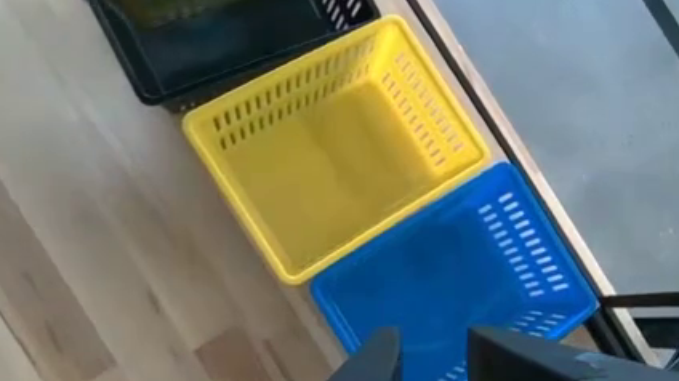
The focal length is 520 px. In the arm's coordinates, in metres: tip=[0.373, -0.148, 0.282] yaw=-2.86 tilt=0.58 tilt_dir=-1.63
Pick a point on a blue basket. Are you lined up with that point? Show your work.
Blue basket: pixel (468, 266)
Spot straight below the gripper: (316, 352)
Error right in the image ≈ 0.109 m
Error up in the image ≈ 0.064 m
Image right, in the arm's axes = (cos(yaw), sin(yaw)) = (cos(-2.86), sin(-2.86)) = (-0.961, -0.278)
Image up, in the arm's axes = (-sin(yaw), cos(yaw)) = (0.278, -0.961)
Move = error right * image right + error up * image up = 0.109 * (-0.961, -0.278) + 0.064 * (0.278, -0.961) = (-0.087, -0.092) m
Target = tip + move = (0.373, -0.148) + (-0.087, -0.092) = (0.286, -0.240) m
Length of the move = sqrt((-0.087)^2 + (-0.092)^2) = 0.127 m
Lined up (within 0.02 m)? 0.127 >= 0.02, so no
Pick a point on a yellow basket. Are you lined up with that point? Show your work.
Yellow basket: pixel (340, 141)
Spot straight below the gripper: (316, 352)
Error right in the image ≈ 0.010 m
Error up in the image ≈ 0.153 m
Image right, in the arm's axes = (cos(yaw), sin(yaw)) = (cos(-2.86), sin(-2.86)) = (-0.961, -0.278)
Image up, in the arm's axes = (-sin(yaw), cos(yaw)) = (0.278, -0.961)
Move = error right * image right + error up * image up = 0.010 * (-0.961, -0.278) + 0.153 * (0.278, -0.961) = (0.033, -0.150) m
Target = tip + move = (0.373, -0.148) + (0.033, -0.150) = (0.406, -0.298) m
Length of the move = sqrt(0.033^2 + (-0.150)^2) = 0.154 m
Lined up (within 0.02 m)? 0.154 >= 0.02, so no
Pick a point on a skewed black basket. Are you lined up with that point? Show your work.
Skewed black basket: pixel (205, 24)
Spot straight below the gripper: (316, 352)
Error right in the image ≈ -0.094 m
Error up in the image ≈ 0.249 m
Image right, in the arm's axes = (cos(yaw), sin(yaw)) = (cos(-2.86), sin(-2.86)) = (-0.961, -0.278)
Image up, in the arm's axes = (-sin(yaw), cos(yaw)) = (0.278, -0.961)
Move = error right * image right + error up * image up = -0.094 * (-0.961, -0.278) + 0.249 * (0.278, -0.961) = (0.160, -0.213) m
Target = tip + move = (0.373, -0.148) + (0.160, -0.213) = (0.533, -0.361) m
Length of the move = sqrt(0.160^2 + (-0.213)^2) = 0.266 m
Lined up (within 0.02 m)? 0.266 >= 0.02, so no
